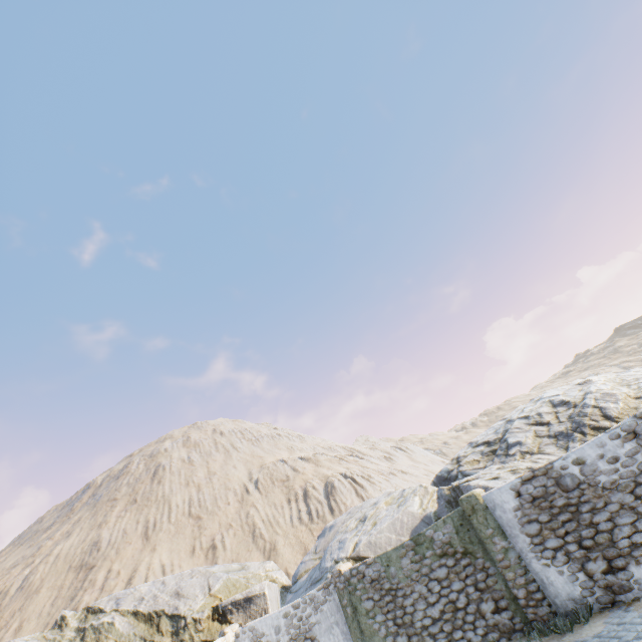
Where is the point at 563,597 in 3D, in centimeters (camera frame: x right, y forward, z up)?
(603, 799, -688)

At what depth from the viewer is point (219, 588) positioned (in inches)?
667

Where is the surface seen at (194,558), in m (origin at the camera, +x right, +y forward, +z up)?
(-14.85, 37.56, -27.76)

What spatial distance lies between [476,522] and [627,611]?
326 centimetres

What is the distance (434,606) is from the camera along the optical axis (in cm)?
985

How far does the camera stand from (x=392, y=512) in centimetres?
1526

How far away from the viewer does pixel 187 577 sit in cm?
1828

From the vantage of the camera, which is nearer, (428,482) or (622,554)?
(622,554)

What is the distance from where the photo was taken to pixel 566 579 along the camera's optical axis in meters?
8.02

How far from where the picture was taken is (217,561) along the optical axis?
3600cm

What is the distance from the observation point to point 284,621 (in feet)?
41.9

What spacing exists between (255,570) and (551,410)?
1949cm

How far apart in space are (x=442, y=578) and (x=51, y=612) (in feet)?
155

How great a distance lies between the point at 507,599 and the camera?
8.72 meters

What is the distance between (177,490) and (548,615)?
58.2 metres

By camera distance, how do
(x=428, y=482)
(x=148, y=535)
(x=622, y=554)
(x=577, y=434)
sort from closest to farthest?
(x=622, y=554), (x=577, y=434), (x=148, y=535), (x=428, y=482)

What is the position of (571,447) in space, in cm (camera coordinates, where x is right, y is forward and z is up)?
(1060, 1359, -537)

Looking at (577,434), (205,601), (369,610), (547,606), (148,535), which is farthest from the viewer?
(148,535)

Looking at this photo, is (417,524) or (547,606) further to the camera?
(417,524)

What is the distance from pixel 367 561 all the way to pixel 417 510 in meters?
4.08

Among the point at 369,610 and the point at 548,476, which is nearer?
the point at 548,476

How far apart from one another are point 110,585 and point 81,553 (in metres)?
12.2

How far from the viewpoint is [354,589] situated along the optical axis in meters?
11.7
